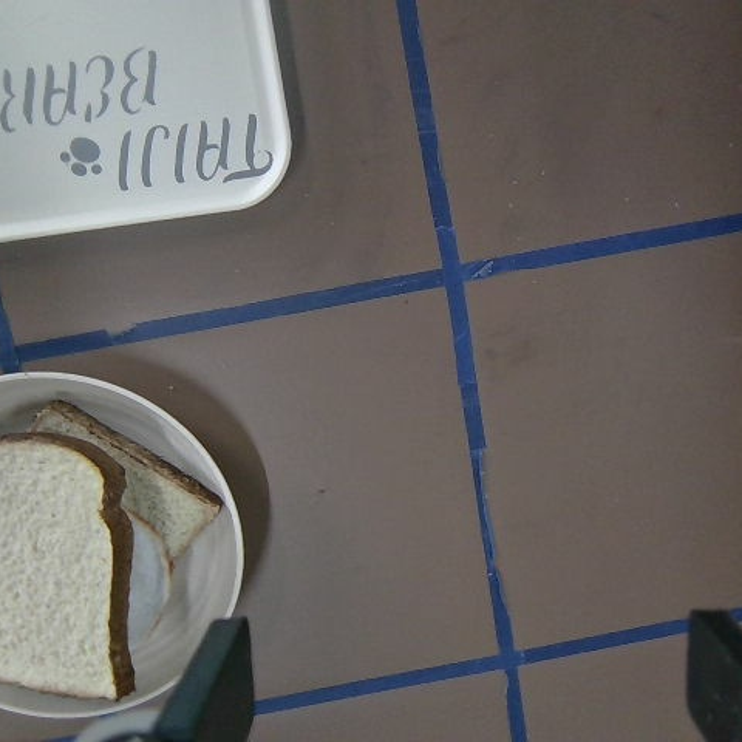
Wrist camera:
How far does the TCP still need to travel forward to reach the level of the bread at x=39, y=532? roughly 8.0 inches
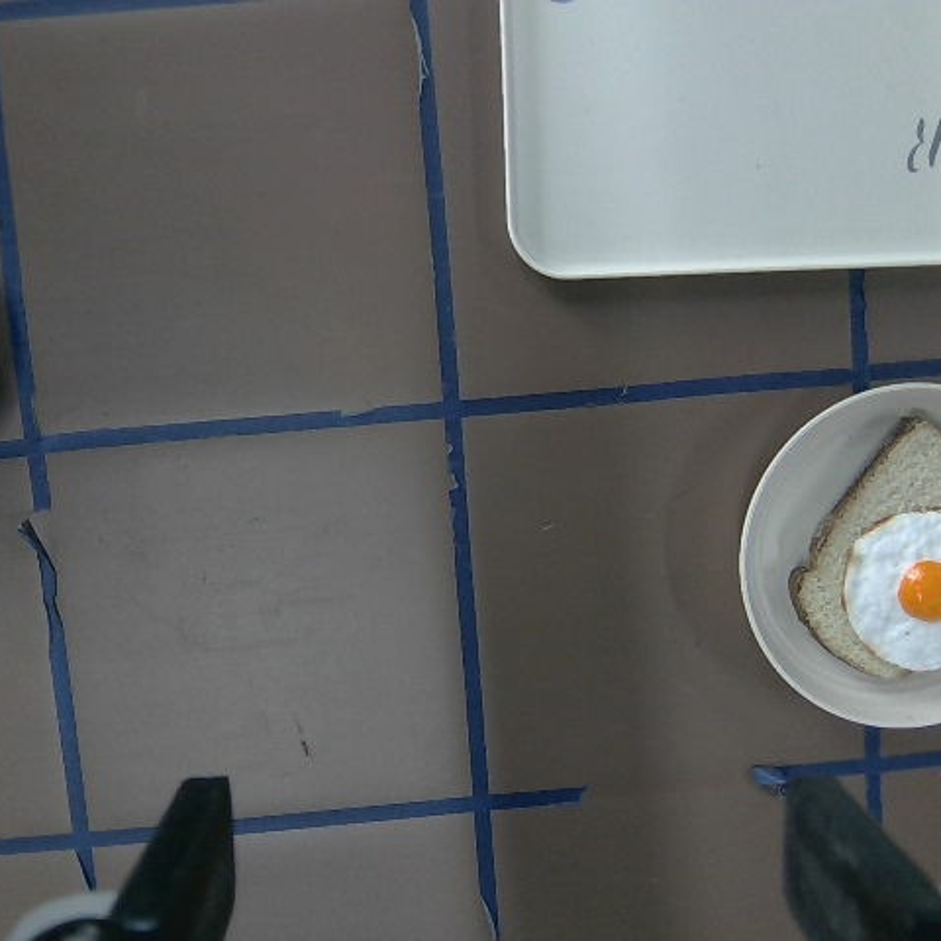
How far does the TCP still need to travel forward to reach the level of the bread at x=920, y=471? roughly 14.2 inches
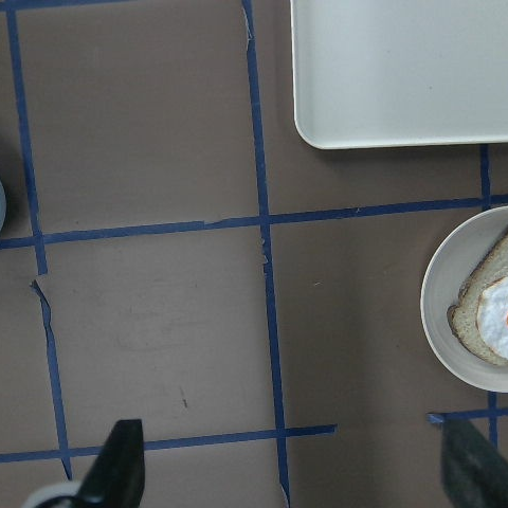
How far does the TCP still need to travel forward to reach the level of the plate at x=460, y=253? roughly 14.6 inches
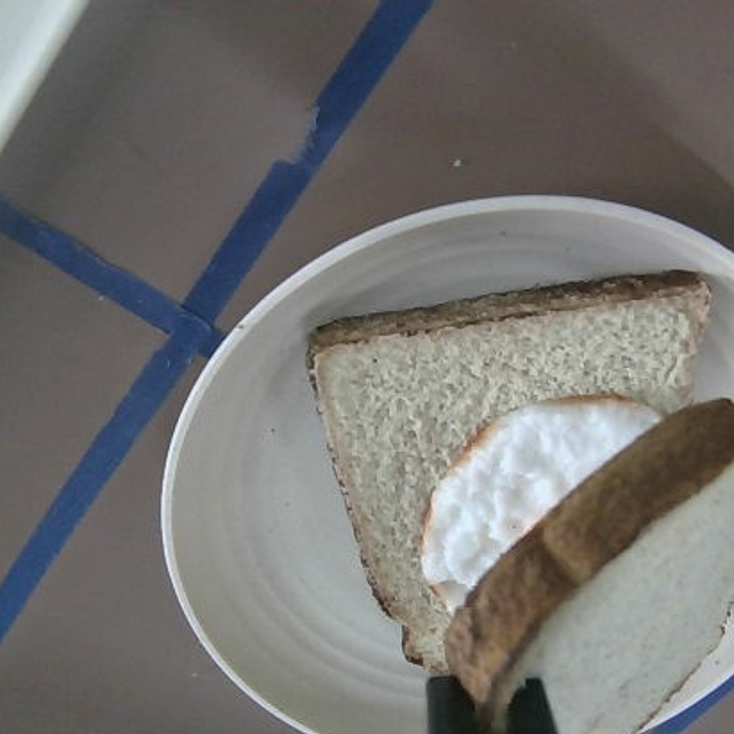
How far does the TCP still need to travel forward to reach the level of the plate at x=263, y=561? roughly 4.0 inches
